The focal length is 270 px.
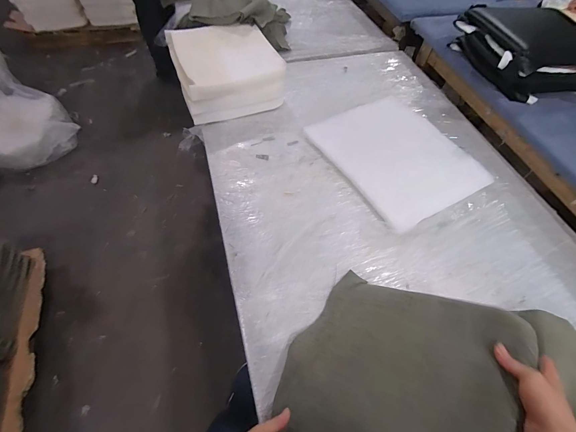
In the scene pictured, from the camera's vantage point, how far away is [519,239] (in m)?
0.923

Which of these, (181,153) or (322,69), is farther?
(181,153)

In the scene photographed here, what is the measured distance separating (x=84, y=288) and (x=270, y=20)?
5.550 ft

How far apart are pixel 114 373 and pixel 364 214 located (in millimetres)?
1328

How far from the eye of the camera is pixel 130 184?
1.721 metres

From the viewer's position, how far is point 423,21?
1.460m

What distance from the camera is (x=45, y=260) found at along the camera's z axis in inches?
53.48

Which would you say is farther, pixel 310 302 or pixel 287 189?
pixel 287 189

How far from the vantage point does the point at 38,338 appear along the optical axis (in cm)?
116.6

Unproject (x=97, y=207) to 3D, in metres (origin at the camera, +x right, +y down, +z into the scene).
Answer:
(-1.159, -0.054, 1.631)

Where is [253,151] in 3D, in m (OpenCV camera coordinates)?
(-0.139, -0.261, 1.083)

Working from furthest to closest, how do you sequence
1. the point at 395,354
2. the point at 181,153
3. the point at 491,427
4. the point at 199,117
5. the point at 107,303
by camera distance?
the point at 181,153 → the point at 107,303 → the point at 199,117 → the point at 395,354 → the point at 491,427

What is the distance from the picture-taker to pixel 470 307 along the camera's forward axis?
0.540 m

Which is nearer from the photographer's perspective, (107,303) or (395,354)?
(395,354)

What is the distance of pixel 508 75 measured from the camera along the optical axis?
108.1 cm

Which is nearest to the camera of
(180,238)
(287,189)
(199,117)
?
(287,189)

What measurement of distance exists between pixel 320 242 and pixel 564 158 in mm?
960

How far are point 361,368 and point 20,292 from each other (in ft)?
4.804

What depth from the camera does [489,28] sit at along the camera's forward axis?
114.2 centimetres

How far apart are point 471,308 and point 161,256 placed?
58.30 inches

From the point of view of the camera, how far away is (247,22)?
4.040 feet

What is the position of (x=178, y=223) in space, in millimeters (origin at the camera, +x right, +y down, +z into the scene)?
(-664, 48, 1622)

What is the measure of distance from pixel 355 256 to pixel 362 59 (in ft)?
3.824
